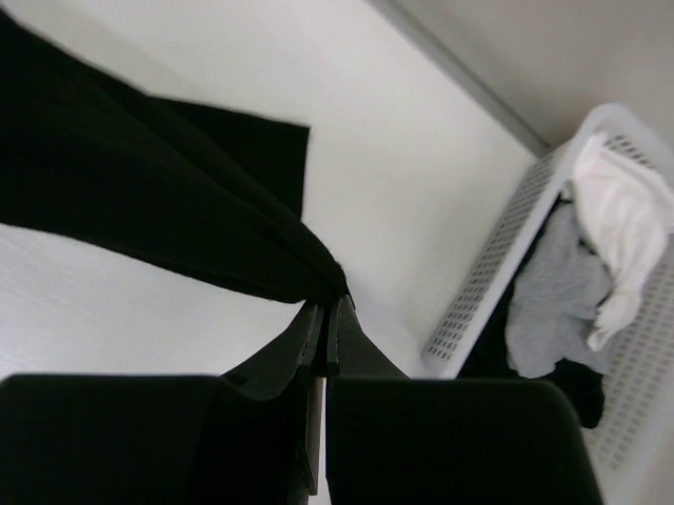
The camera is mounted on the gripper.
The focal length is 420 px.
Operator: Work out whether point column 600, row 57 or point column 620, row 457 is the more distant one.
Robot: point column 620, row 457
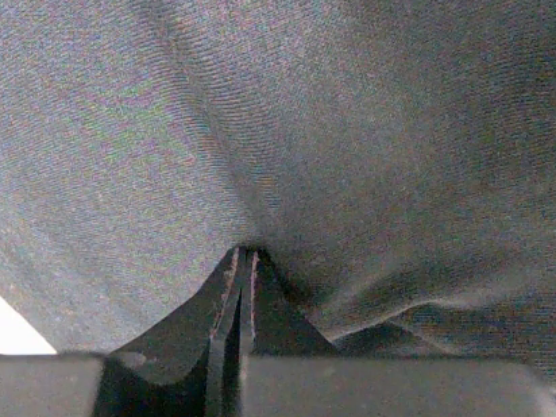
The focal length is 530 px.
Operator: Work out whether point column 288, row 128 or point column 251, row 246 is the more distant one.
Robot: point column 251, row 246
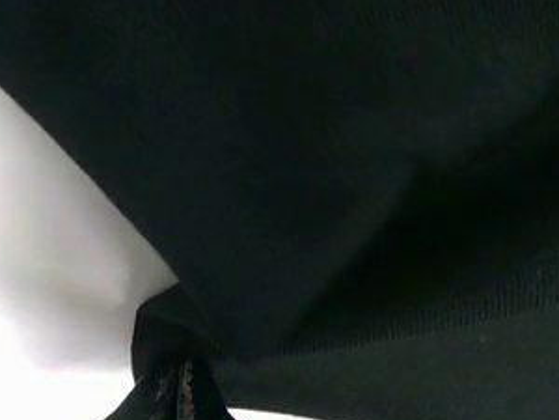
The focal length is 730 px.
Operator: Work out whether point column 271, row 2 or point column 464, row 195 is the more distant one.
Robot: point column 464, row 195
